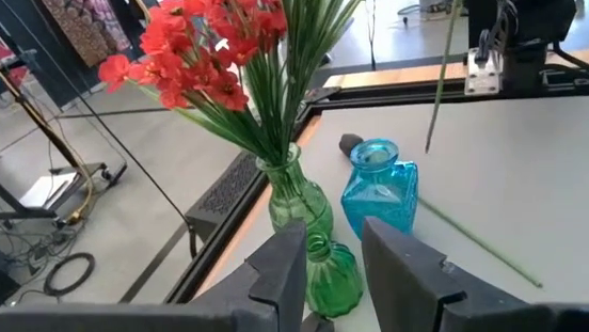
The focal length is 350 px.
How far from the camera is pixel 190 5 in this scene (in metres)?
0.247

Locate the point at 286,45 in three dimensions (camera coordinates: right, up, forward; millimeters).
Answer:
(-6, 99, 288)

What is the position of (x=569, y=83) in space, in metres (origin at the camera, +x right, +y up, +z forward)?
(0.420, 0.125, 0.517)

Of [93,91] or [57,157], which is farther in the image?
[93,91]

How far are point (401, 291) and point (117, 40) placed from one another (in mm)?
5369

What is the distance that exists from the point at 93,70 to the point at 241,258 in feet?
15.750

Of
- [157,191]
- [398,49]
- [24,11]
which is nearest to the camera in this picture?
[157,191]

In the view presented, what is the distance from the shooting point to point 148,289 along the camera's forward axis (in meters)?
1.758

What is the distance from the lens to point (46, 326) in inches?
1.39

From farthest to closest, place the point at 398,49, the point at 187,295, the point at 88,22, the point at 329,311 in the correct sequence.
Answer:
the point at 88,22 → the point at 398,49 → the point at 187,295 → the point at 329,311

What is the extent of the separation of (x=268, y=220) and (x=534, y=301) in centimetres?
32.6

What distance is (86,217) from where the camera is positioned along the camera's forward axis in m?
2.565

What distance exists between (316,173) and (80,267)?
213.0cm

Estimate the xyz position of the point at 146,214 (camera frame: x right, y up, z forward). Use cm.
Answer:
(-100.1, -32.7, 235.1)

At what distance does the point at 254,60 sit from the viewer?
31.2 cm

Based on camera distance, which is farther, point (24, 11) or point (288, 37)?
point (24, 11)

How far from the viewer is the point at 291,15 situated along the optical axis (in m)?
0.271

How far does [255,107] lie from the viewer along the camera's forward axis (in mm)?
352

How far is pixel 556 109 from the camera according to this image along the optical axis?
0.505 m

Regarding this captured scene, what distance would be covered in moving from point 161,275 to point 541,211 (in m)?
1.823

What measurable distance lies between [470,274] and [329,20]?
0.821ft

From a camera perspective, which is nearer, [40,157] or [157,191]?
[157,191]

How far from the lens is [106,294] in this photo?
6.043 ft
